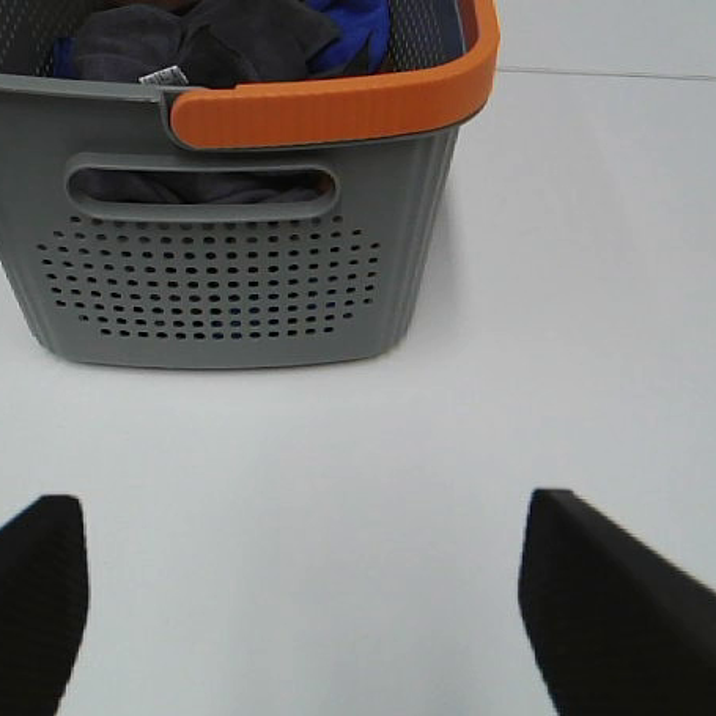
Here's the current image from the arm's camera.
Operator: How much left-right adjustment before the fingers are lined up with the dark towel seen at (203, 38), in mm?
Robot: Should be 56 mm left.
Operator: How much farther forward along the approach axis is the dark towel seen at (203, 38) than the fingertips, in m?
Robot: Approximately 0.430 m.
